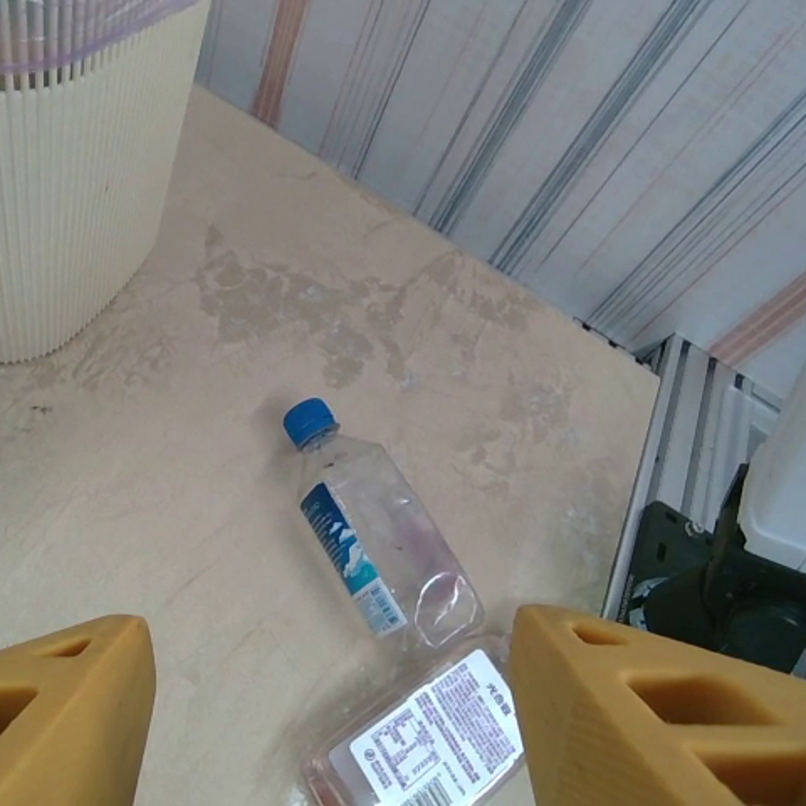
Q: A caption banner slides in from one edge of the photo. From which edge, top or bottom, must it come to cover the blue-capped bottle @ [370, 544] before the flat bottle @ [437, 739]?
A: Top
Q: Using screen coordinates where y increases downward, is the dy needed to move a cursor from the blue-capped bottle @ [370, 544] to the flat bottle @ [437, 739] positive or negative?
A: Positive
